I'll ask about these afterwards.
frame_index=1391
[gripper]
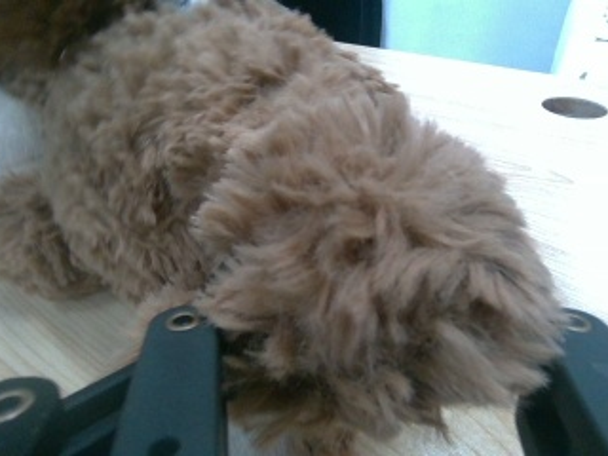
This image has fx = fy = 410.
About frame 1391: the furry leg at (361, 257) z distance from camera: 70 millimetres
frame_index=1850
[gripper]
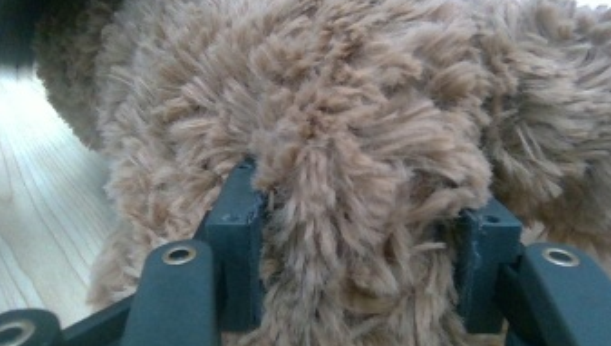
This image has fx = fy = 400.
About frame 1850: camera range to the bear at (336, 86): 76 millimetres
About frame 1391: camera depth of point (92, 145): 131 millimetres
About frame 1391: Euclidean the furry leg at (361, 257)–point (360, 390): 23 millimetres
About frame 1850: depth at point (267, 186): 76 millimetres
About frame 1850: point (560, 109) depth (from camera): 80 millimetres
